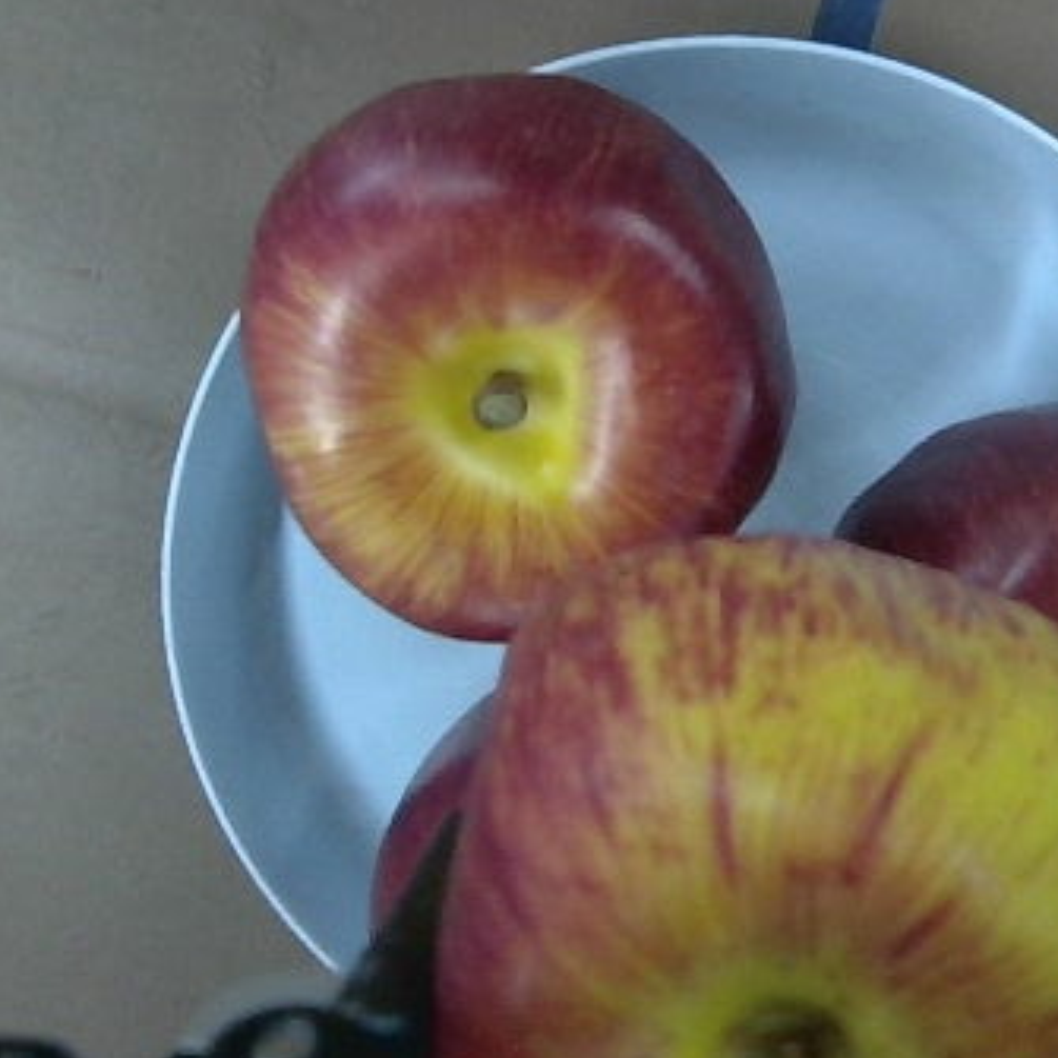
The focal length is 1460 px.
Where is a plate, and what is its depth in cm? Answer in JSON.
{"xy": [971, 273], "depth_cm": 24.3}
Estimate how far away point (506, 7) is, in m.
0.244
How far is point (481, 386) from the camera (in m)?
0.184
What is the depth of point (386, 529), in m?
0.185
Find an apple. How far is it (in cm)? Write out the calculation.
Location: (513, 311)
Edges: (269, 447), (749, 221)
Apparent span = √((749 - 269)² + (447 - 221)²) = 531 px
True span ≈ 6.9 cm
Depth = focal length × true span / apparent span = 1460 × 6.9 / 531 = 19.0 cm
